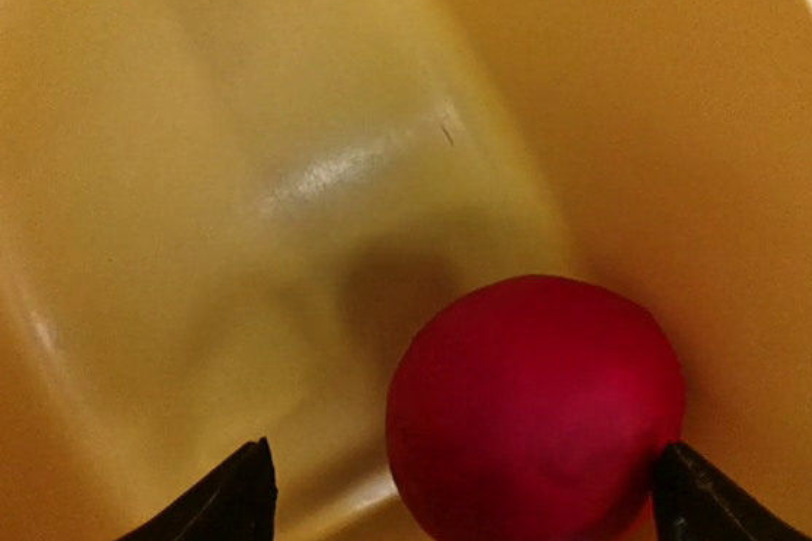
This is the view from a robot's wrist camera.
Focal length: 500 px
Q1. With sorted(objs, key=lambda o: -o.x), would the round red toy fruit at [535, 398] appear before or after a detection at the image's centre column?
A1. before

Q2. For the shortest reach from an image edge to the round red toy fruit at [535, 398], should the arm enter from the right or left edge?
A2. right

